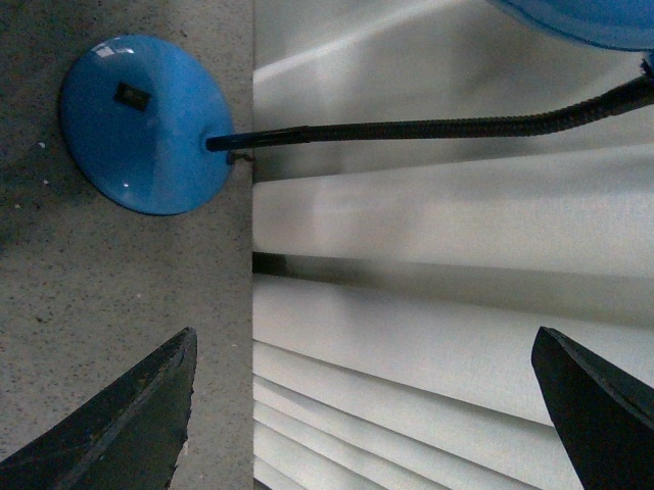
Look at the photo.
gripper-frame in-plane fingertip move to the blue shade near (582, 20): 61 millimeters right, 69 millimeters up
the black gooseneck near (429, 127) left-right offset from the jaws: 46 millimeters right
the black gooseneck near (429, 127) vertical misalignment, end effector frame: 19 millimeters up
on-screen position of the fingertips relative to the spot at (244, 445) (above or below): above
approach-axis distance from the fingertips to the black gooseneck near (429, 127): 143 millimeters
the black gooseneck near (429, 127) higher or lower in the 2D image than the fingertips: higher
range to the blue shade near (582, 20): 109 millimeters
